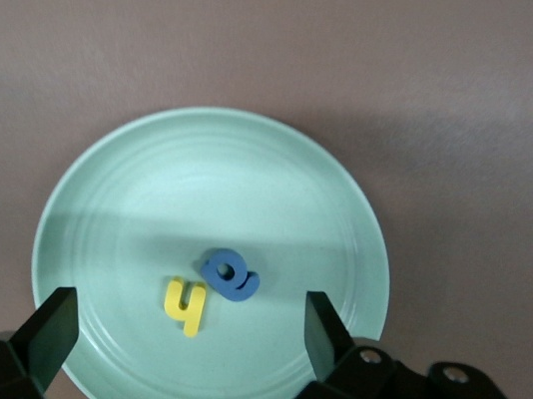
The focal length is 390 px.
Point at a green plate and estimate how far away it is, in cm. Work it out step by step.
Location: (193, 155)
Edges: (33, 253), (386, 253)
Size in the image = 386 - 33 = 353 px
Real size ≈ 19.6 cm
Depth = focal length × real size / size in the image = 390 × 19.6 / 353 = 21.7 cm
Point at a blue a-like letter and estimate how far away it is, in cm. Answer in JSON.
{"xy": [232, 275], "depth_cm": 23.5}
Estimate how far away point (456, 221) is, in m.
0.229
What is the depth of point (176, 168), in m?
0.227
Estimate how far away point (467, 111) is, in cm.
22.1
